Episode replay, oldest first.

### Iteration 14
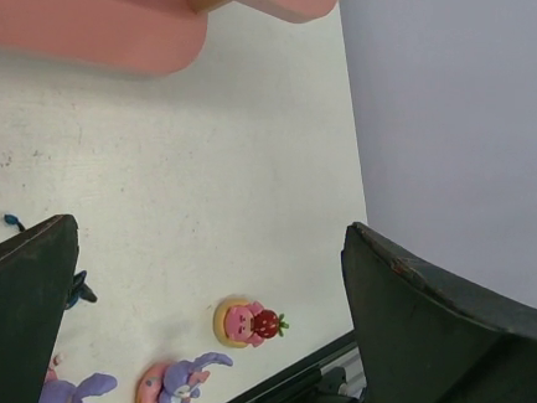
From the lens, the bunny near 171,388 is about 0.43 meters away.
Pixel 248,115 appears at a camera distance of 0.62 meters.

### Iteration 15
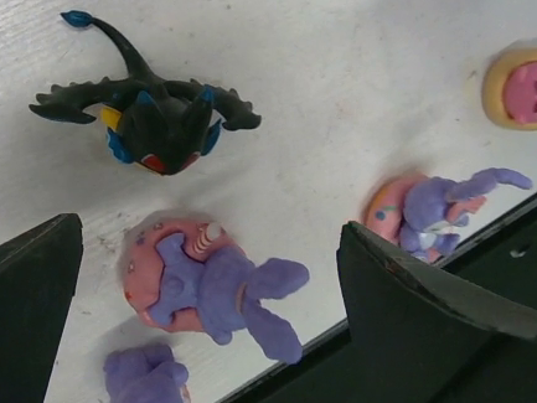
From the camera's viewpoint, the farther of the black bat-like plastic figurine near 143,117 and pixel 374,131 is pixel 374,131.

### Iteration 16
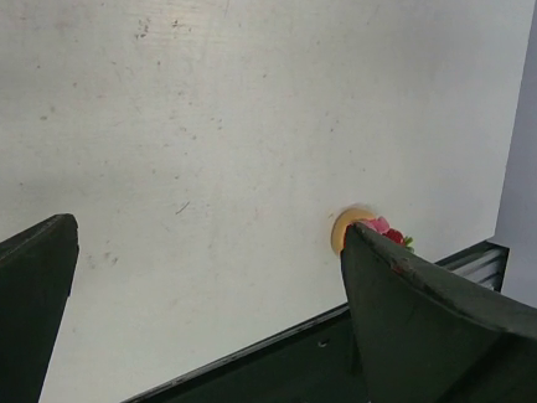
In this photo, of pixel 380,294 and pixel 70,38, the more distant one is pixel 70,38.
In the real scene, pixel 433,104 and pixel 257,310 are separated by 0.32 meters, point to point.
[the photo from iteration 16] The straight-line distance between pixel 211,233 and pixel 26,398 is 0.27 meters.

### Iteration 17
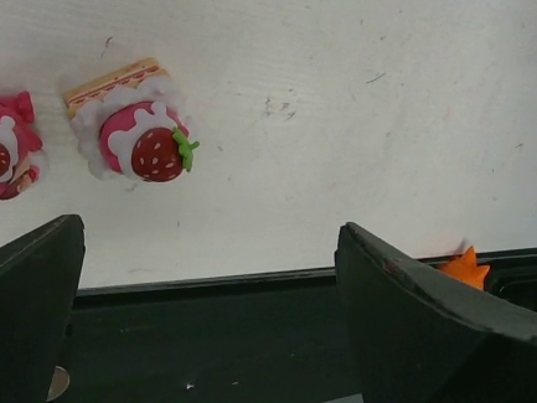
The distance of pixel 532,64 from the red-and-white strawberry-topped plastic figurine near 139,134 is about 0.32 meters.
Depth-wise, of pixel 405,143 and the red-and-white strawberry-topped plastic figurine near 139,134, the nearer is the red-and-white strawberry-topped plastic figurine near 139,134.
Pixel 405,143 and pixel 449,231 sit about 0.12 meters from each other.
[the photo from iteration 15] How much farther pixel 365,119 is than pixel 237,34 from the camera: 0.05 meters.
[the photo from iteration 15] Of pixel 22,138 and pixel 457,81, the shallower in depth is pixel 22,138.
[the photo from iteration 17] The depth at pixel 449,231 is 0.42 meters.
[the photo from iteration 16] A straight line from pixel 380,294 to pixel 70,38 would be 0.23 meters long.
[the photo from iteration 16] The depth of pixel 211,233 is 0.38 meters.
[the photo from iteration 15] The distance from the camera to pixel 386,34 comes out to 0.28 meters.
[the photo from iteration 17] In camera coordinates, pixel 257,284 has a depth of 0.34 meters.
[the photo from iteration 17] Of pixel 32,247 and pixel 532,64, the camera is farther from pixel 532,64.
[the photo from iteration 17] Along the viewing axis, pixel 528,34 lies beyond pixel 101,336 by 0.06 meters.
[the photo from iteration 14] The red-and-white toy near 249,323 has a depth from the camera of 0.53 meters.
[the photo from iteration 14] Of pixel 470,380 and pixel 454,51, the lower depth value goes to pixel 470,380.
